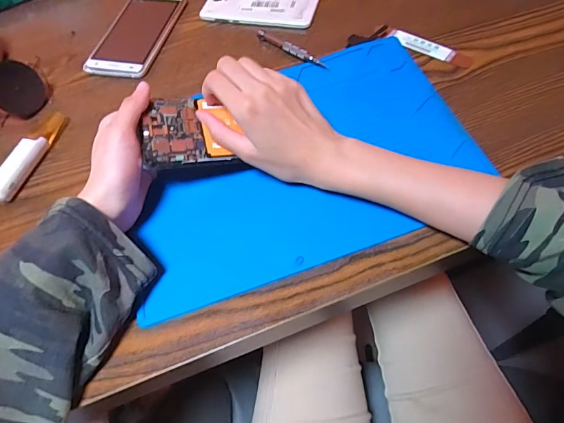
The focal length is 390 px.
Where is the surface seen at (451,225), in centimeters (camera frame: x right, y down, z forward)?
(12.9, 1.1, 28.8)

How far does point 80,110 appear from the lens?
44.6 cm

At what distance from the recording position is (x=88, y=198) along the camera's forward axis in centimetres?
30.9

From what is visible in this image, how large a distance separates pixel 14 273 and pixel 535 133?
44.1 cm

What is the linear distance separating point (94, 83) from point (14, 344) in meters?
0.30

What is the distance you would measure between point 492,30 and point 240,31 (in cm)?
29.5

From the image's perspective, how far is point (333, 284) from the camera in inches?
11.99

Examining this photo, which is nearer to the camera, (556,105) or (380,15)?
(556,105)

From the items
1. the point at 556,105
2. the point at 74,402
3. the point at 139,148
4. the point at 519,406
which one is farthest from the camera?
the point at 519,406

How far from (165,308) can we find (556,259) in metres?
0.29

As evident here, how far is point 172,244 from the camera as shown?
0.34 meters

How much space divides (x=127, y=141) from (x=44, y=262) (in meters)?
0.10

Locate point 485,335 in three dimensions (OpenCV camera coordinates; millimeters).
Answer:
(540, 327, 1003)

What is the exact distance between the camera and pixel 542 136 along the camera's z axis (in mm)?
350

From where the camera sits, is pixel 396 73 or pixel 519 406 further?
pixel 519 406

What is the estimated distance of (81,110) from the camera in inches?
17.56

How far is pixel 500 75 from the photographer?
39.2 centimetres

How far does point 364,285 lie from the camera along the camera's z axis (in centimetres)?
30.2

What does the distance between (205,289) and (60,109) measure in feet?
0.94

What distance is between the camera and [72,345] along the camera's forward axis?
278 millimetres

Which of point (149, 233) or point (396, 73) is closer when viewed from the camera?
point (149, 233)

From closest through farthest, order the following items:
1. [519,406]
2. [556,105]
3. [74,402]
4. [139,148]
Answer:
1. [74,402]
2. [139,148]
3. [556,105]
4. [519,406]

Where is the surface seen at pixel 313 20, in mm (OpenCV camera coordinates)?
(39, -234, 471)
